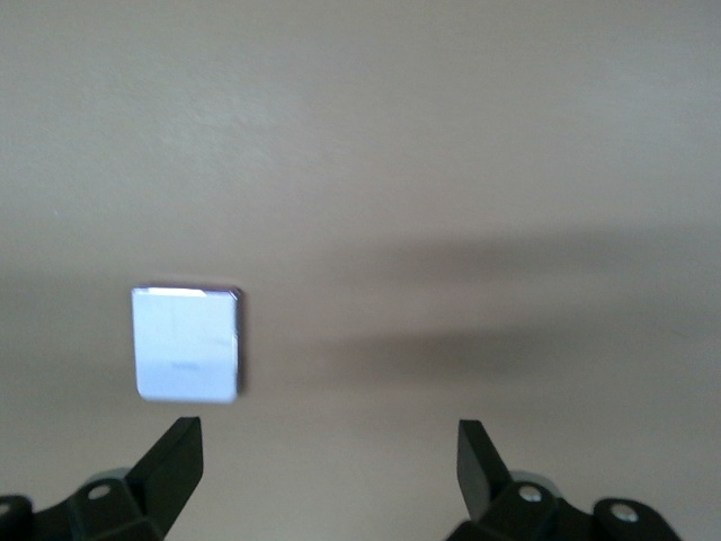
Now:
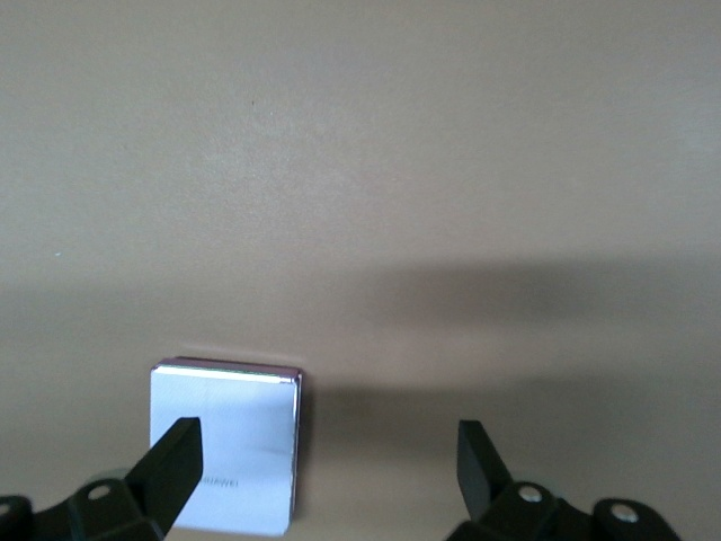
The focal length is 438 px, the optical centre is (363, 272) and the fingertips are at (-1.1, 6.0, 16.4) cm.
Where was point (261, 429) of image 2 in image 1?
[212, 328]
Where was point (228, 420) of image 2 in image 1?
[188, 323]
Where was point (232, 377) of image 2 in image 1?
[191, 295]
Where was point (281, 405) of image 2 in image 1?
[224, 311]
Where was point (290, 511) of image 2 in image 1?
[235, 384]
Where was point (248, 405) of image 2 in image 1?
[202, 311]
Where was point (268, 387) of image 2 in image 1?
[216, 299]
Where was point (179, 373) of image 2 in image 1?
[153, 294]
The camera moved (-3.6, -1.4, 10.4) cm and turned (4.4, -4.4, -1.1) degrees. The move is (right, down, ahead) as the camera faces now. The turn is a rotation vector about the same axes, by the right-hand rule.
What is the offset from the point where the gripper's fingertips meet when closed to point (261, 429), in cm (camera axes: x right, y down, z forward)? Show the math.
Match in image 1: (212, 328)
Lens distortion: small
With the camera's turn undone = (212, 328) rotated by (-4.4, 4.4, 1.1) degrees = (246, 358)
Shift in y = 358 - 429 = -71 px
Pixels from centre = 358 - 272 = 86 px
Depth = (focal length · move down - pixels from centre · move ahead) / shift = (438 · (-1.4) - 86 · 10.4) / (-71) = (-613.2 - 894.4) / (-71) = -1507.6 / (-71) = 21.2 cm
Right of the camera = (x - centre x) · depth / focal length = (261 - 363) · 21.2 / 438 = -4.9 cm
Down from the camera = (y - centre y) · depth / focal length = (429 - 272) · 21.2 / 438 = 7.6 cm
From the fingertips = (right, down, depth) - fingertips = (-4.9, 7.6, 21.2) - (-1.1, 6.0, 16.4) = (-3.8, 1.6, 4.8) cm
Would closing now pinch that exact spot? no
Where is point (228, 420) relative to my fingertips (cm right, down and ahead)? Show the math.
Match in image 1: (188, 323)
Lens distortion: small
With the camera's turn undone = (188, 323) rotated by (-4.4, 4.4, 1.1) degrees = (223, 353)
Shift in y = 353 - 420 = -67 px
Pixels from centre = 353 - 272 = 81 px
Depth = (focal length · move down - pixels from centre · move ahead) / shift = (438 · (-1.4) - 81 · 10.4) / (-67) = (-613.2 - 842.4) / (-67) = -1455.6 / (-67) = 21.7 cm
Right of the camera ≈ -6.8 cm
Down from the camera ≈ 7.5 cm
From the fingertips = (right, down, depth) - fingertips = (-6.8, 7.5, 21.7) - (-1.1, 6.0, 16.4) = (-5.7, 1.5, 5.3) cm
Would closing now pinch that exact spot? no
